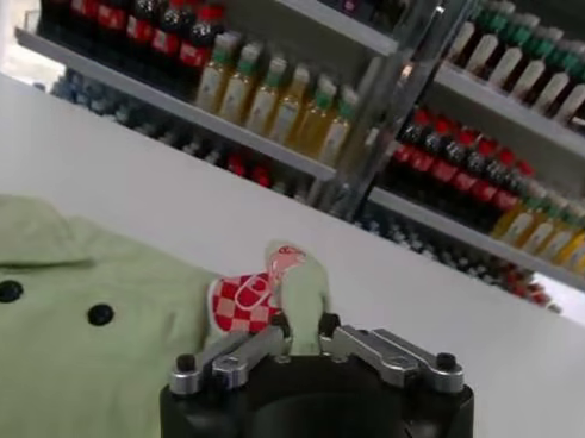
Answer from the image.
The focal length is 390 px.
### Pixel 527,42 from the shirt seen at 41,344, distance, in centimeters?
That's roughly 123.1 centimeters.

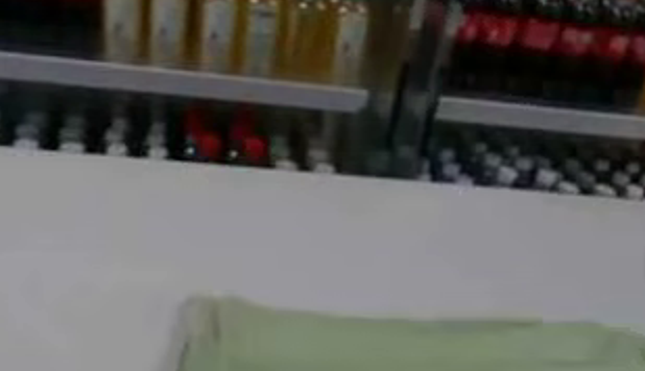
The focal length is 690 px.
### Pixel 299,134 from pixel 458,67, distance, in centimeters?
That's roughly 32.5 centimeters.

